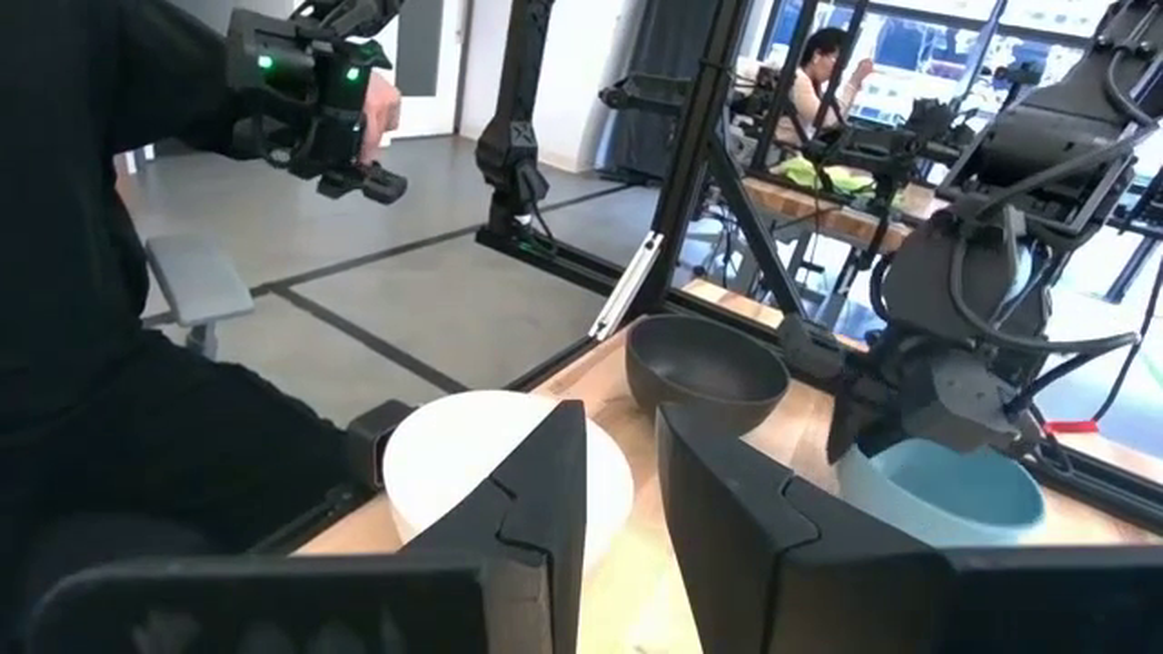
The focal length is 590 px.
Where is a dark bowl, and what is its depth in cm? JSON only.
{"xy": [700, 366], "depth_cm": 59.6}
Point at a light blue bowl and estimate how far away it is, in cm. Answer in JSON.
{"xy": [964, 500], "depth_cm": 45.2}
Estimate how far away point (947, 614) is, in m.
0.039
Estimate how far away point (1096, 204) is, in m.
0.326
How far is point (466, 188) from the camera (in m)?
3.964
